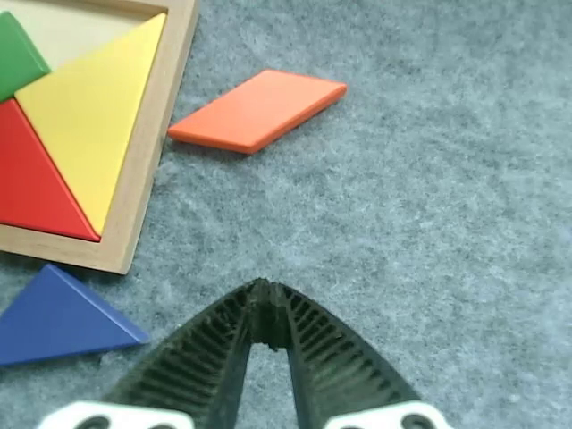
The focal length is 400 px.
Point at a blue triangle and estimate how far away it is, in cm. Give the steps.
Pixel: (54, 313)
Opposite edges: (61, 270), (73, 354)
Span in pixels = sqrt((73 - 61)^2 + (354 - 270)^2) = 85 px
Real span: about 3.0 cm
Distance from the camera = focal length * real span / span in pixels = 400 * 3.0 / 85 = 14.1 cm
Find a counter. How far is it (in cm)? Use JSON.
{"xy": [446, 223], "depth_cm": 16.4}
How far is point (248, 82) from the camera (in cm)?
16.5
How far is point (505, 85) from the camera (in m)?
0.179
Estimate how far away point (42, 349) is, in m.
0.140
